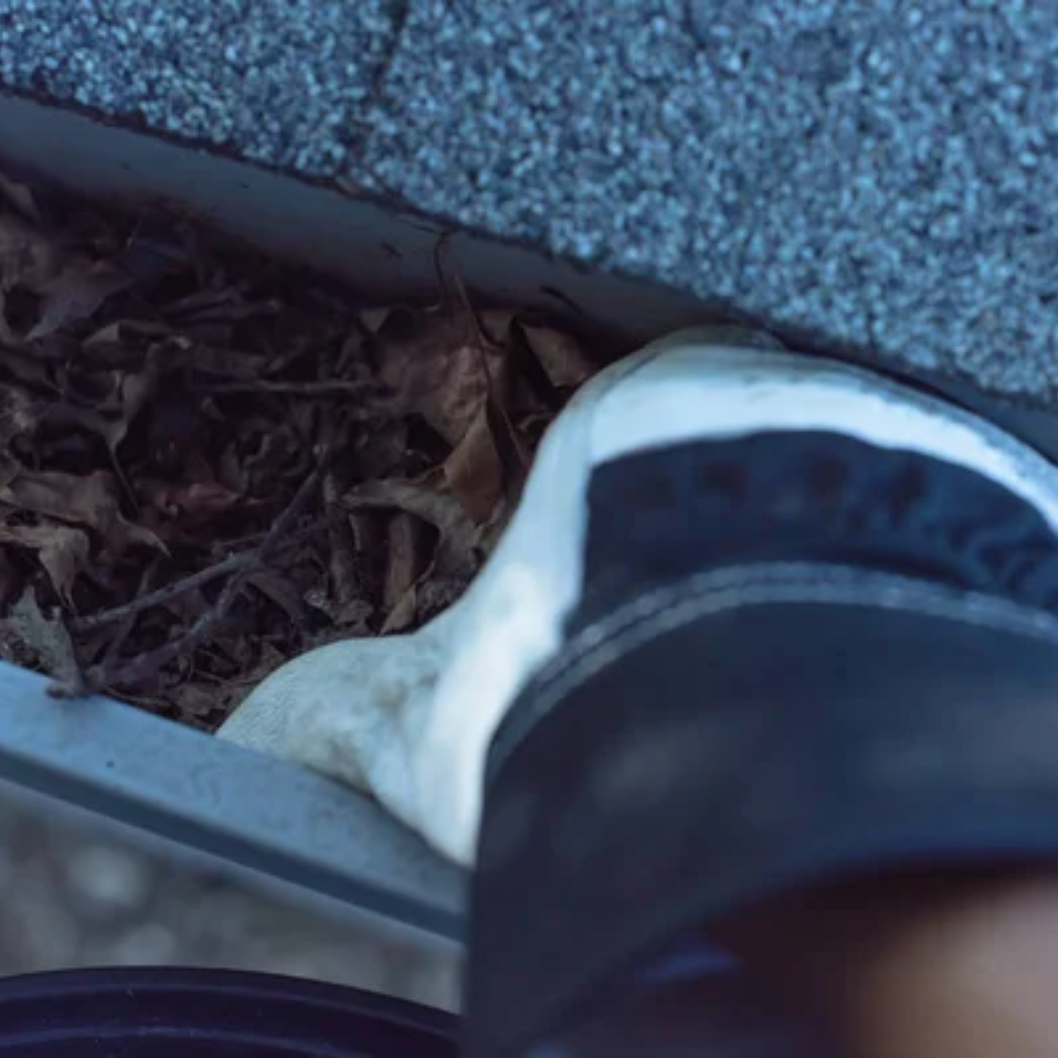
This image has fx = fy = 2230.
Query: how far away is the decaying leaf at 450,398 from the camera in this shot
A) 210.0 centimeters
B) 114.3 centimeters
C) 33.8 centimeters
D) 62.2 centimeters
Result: D
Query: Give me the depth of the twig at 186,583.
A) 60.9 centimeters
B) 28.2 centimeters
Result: A
